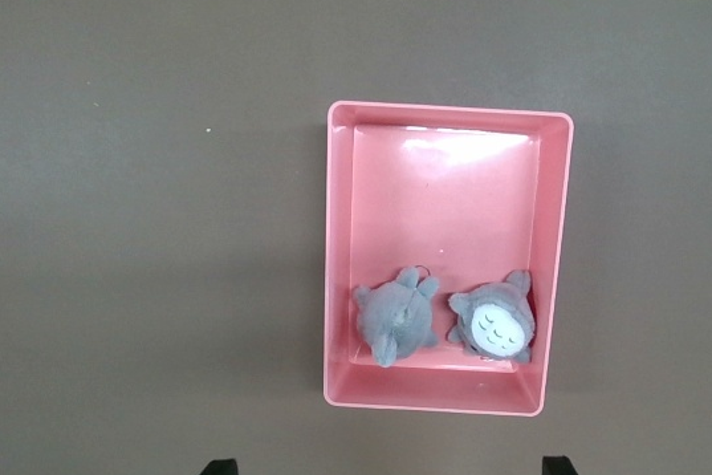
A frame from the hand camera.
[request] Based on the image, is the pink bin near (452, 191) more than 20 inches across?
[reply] No.
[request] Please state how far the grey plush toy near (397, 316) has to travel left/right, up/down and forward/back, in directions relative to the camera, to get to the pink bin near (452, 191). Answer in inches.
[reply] Right: 2.5 inches, up: 5.7 inches, forward: 1.5 inches.
